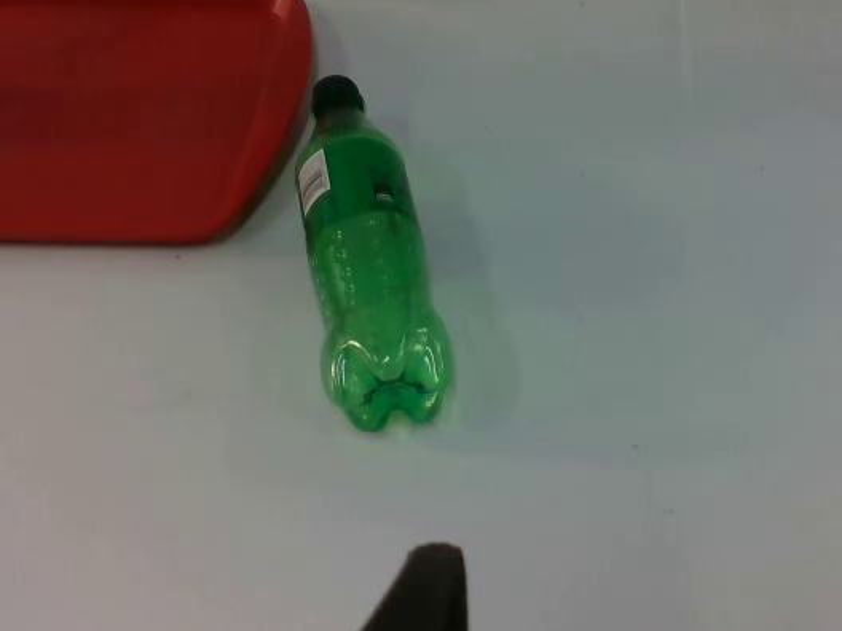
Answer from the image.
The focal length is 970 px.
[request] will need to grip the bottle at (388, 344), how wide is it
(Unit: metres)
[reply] 0.057
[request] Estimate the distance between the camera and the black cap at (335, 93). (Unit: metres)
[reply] 0.581
